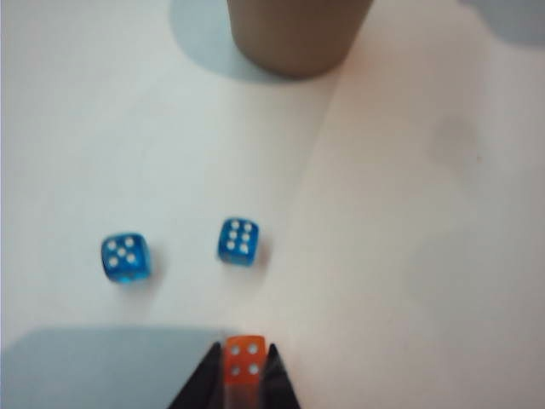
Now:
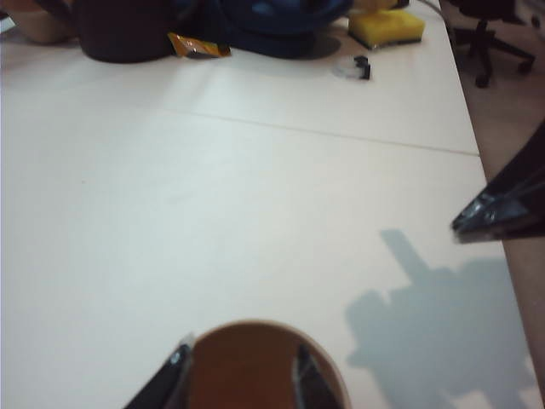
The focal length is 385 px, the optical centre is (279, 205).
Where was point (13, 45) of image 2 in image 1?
out of view
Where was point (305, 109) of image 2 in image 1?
out of view
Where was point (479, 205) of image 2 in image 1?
moved
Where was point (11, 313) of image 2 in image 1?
out of view
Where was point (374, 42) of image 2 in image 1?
out of view
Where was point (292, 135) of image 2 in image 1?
out of view
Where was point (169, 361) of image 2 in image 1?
on the gripper
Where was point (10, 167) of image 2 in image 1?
out of view
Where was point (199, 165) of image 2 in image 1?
out of view
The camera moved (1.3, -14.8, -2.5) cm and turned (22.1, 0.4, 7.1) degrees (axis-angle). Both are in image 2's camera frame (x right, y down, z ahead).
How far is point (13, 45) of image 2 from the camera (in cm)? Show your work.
Match in image 1: out of view, so can't triangulate
Depth by eye ≈ 59.2 cm
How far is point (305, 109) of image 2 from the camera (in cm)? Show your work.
Match in image 1: out of view, so can't triangulate
Depth by eye ≈ 48.8 cm
